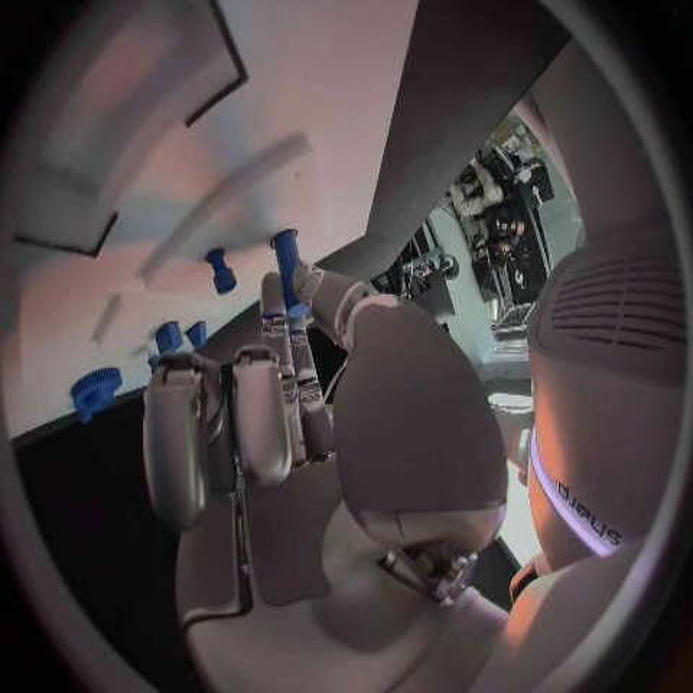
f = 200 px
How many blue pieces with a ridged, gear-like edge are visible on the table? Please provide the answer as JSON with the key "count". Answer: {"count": 1}
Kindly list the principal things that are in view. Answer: In view are a robotic hand, several blue pieces, a pale tabletop, a rounded robot part with vents and lettering, and cluttered equipment in the background.
Find which of the point at (417,280) and the point at (345,199) lies farther from the camera. Answer: the point at (417,280)
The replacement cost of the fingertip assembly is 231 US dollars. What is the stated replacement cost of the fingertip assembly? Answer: The stated replacement cost of the fingertip assembly is 231 US dollars.
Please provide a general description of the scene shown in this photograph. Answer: A robotic hand with articulated grey fingers is seen near a pale tabletop, holding a blue cylindrical piece between its fingertips. Other blue pieces, including one with a ridged edge, rest on the table. A cluttered area with various equipment is visible in the background to the right.
Farther one, the point at (357,165) or the point at (312,224)? Answer: the point at (312,224)
Of the point at (344,240) and the peg @ (283,263), which lies nearer to the camera? Answer: the peg @ (283,263)
